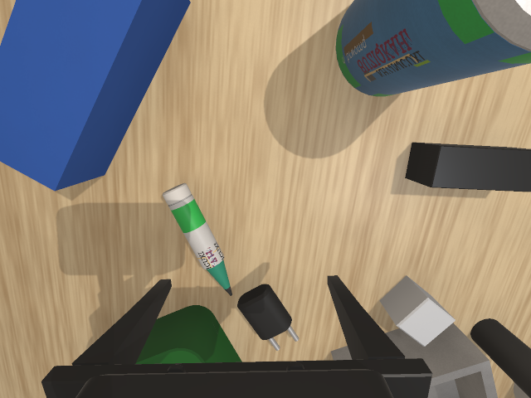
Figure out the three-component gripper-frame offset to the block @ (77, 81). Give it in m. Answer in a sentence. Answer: I'd say 0.088 metres to the left, 0.098 metres up and 0.029 metres forward.
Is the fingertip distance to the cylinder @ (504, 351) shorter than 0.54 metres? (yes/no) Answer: yes
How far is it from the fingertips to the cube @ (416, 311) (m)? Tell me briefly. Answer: Estimated at 0.142 metres.
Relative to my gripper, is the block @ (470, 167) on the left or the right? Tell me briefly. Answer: Confirmed: right.
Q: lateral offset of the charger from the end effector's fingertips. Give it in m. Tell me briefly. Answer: 0.009 metres to the right, approximately.
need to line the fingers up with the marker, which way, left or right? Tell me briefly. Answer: Left!
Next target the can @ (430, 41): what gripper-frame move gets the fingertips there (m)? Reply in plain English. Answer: 0.066 metres to the right, 0.105 metres up and 0.014 metres back, relative to the hand.
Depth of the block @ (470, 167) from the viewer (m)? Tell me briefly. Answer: About 0.167 metres from the camera.
